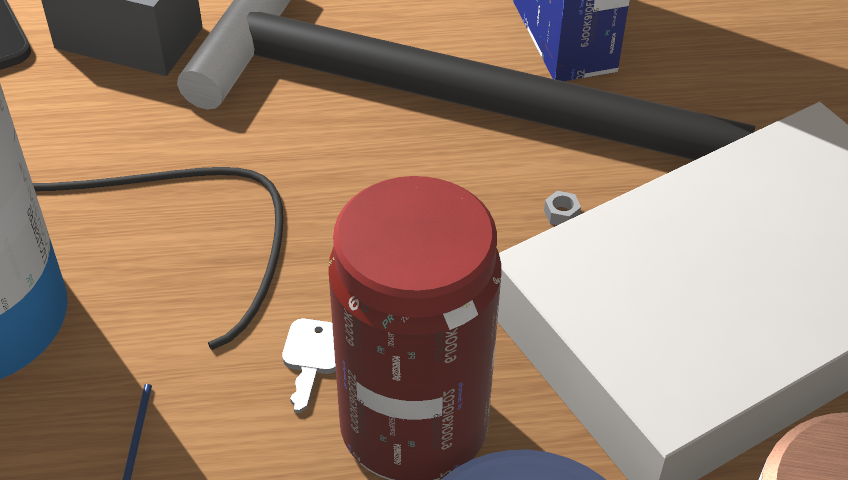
closer to viewer the nut at (x=561, y=202) vs the jar at (x=414, y=325) = The jar
closer to viewer the surface at (x=129, y=466) vs the hammer at (x=442, y=81) = The surface at (x=129, y=466)
closer to viewer the surface at (x=450, y=256) vs the surface at (x=608, y=286) = The surface at (x=450, y=256)
closer to viewer the surface at (x=583, y=251) vs the surface at (x=492, y=340) = The surface at (x=492, y=340)
the surface at (x=478, y=250) distance from viewpoint = 45 cm
depth of the surface at (x=401, y=273) = 45 cm
